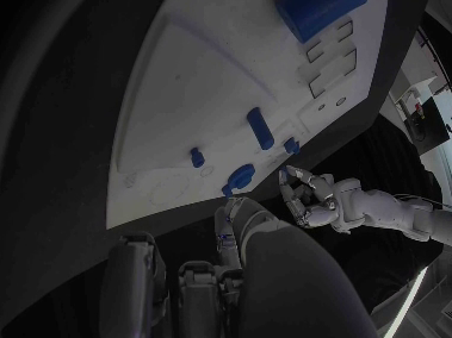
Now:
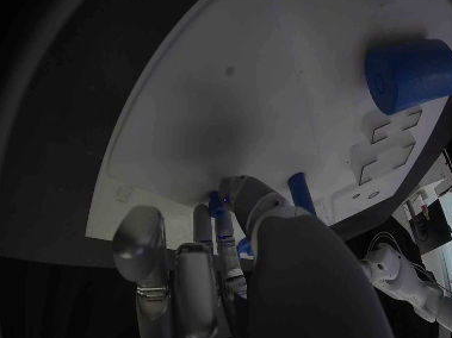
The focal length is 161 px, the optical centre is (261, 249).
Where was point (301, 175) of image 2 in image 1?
[256, 109]
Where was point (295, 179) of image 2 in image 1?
[252, 114]
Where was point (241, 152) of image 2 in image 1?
[203, 115]
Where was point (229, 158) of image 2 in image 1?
[196, 123]
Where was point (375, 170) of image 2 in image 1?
[326, 82]
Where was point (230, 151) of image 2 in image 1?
[195, 118]
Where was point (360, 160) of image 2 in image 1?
[306, 78]
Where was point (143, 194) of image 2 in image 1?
[144, 174]
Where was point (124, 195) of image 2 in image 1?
[130, 181]
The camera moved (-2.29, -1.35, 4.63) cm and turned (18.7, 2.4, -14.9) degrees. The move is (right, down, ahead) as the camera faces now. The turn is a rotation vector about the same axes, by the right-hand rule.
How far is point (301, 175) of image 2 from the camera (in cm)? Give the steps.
Match in image 1: (256, 109)
Lens distortion: too large to triangulate
Depth by eye ≈ 13.0 cm
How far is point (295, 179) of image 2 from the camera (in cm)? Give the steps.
Match in image 1: (252, 114)
Lens distortion: too large to triangulate
Depth by eye ≈ 13.0 cm
